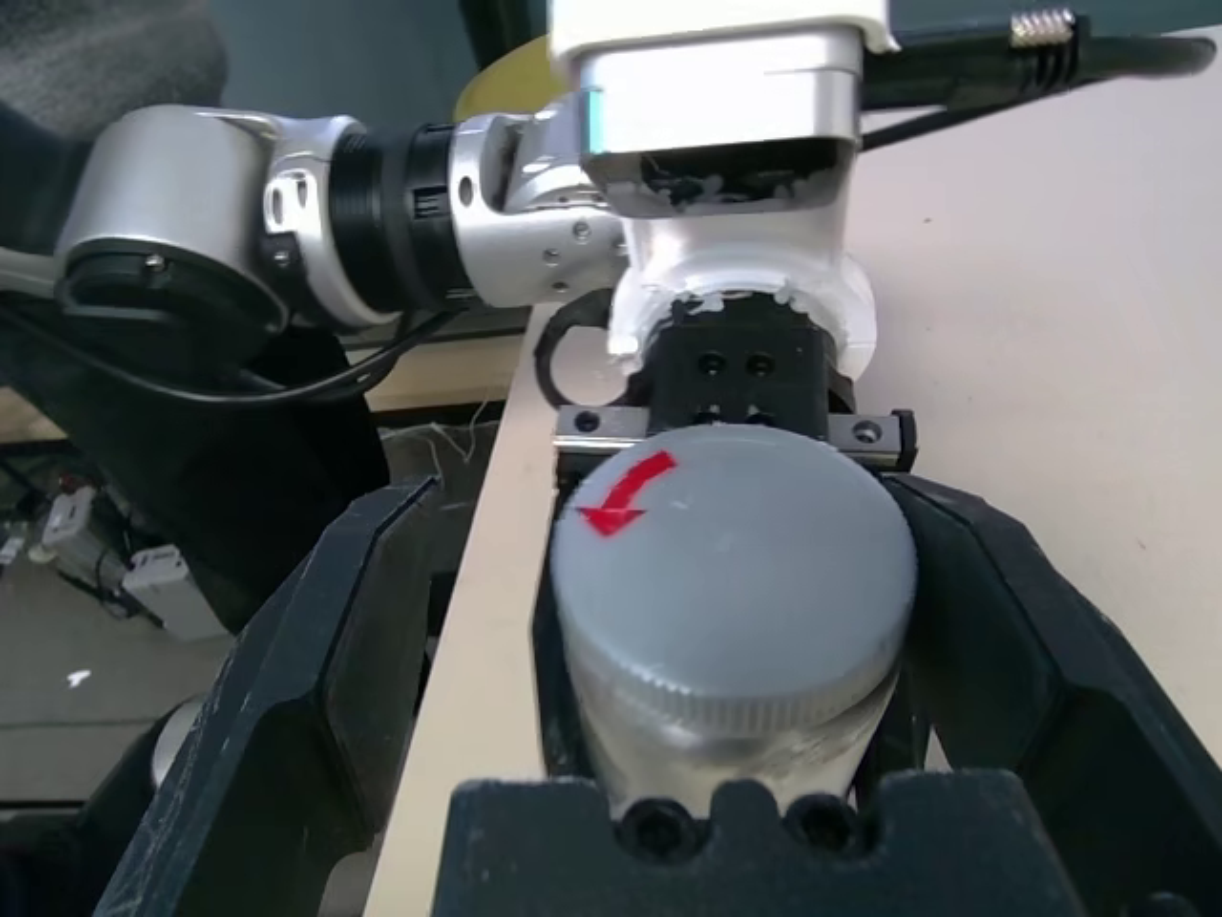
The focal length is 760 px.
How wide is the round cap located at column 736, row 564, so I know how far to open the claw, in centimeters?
4.7 centimeters

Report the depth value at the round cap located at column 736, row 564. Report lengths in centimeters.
9.9 centimeters

